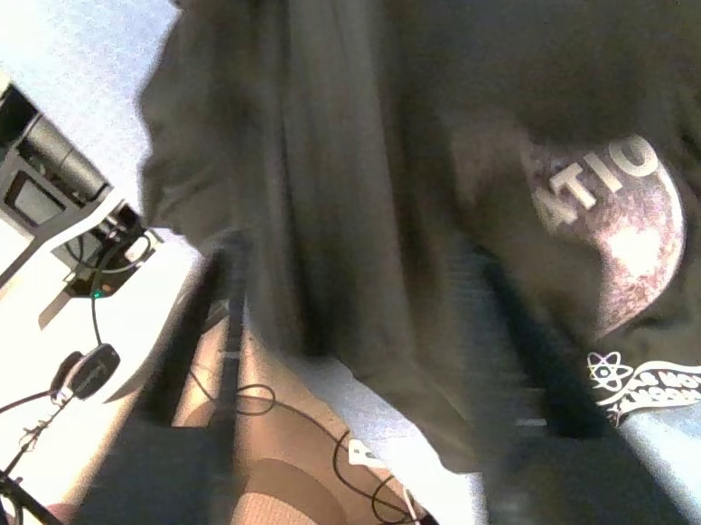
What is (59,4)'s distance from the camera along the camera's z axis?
258mm

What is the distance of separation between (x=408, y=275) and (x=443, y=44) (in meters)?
0.09

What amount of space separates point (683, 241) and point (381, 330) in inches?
4.78

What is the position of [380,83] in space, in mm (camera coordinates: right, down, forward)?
(9, -59, 194)

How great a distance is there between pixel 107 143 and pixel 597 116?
0.23 metres

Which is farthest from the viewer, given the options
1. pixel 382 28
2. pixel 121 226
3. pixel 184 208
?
pixel 121 226

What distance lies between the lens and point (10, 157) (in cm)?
70.1

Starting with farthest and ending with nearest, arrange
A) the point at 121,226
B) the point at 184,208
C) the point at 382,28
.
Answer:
the point at 121,226
the point at 184,208
the point at 382,28

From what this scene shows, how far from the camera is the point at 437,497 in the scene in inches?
15.04

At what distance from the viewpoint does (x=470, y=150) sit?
0.696ft

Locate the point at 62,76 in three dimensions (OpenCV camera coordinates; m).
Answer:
(-0.145, -0.094, 0.280)

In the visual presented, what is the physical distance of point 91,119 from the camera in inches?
11.42

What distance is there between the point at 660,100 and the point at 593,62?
32mm

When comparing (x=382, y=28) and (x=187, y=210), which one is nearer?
(x=382, y=28)

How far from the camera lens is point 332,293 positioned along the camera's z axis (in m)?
0.25

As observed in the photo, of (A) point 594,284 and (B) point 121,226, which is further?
(B) point 121,226

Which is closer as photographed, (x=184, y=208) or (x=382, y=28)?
(x=382, y=28)

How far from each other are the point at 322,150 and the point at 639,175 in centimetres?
11.4

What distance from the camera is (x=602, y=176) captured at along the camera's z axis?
21.7 centimetres

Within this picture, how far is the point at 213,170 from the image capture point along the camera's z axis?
23.0 cm

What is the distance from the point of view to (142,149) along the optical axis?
0.944 ft

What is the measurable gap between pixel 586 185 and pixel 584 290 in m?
0.04

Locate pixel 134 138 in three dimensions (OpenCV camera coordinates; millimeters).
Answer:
(-110, -63, 286)
